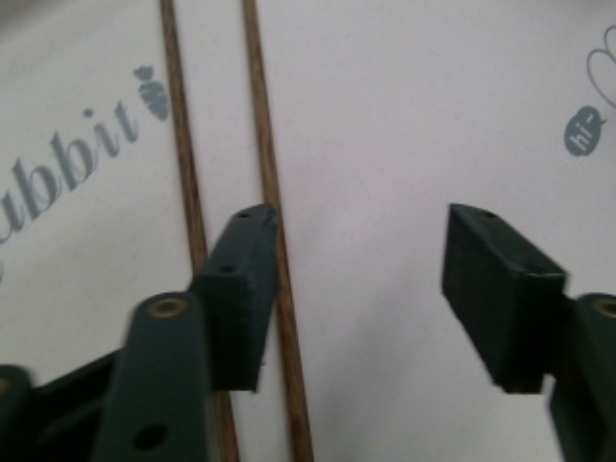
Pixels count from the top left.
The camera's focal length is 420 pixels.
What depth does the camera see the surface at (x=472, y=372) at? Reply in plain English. The camera sees the surface at (x=472, y=372) at a depth of 6.2 inches.
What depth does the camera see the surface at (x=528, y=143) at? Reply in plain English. The camera sees the surface at (x=528, y=143) at a depth of 7.3 inches.
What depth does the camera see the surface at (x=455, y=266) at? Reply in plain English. The camera sees the surface at (x=455, y=266) at a depth of 3.9 inches.
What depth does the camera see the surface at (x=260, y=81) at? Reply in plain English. The camera sees the surface at (x=260, y=81) at a depth of 6.1 inches.
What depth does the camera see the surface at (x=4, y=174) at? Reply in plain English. The camera sees the surface at (x=4, y=174) at a depth of 5.0 inches.
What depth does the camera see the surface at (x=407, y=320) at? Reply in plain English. The camera sees the surface at (x=407, y=320) at a depth of 6.1 inches.
